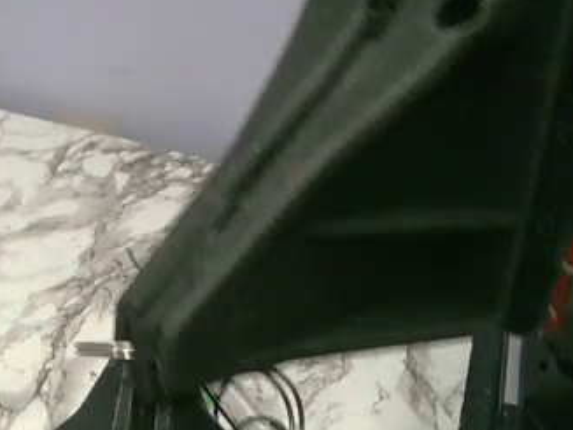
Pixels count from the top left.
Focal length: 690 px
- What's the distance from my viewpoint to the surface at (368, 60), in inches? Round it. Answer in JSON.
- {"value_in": 5}
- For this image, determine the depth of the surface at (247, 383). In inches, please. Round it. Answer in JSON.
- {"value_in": 21}
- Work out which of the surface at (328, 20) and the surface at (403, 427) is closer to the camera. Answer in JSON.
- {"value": "surface at (328, 20)"}
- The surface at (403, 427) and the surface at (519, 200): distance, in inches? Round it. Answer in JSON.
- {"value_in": 16}
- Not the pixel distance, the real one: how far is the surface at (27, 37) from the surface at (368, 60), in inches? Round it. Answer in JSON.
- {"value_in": 33}
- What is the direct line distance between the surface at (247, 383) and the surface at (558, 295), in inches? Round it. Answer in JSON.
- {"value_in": 16}
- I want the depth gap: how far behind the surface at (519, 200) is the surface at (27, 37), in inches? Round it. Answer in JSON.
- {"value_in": 28}
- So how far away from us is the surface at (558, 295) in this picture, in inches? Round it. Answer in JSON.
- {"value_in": 6}
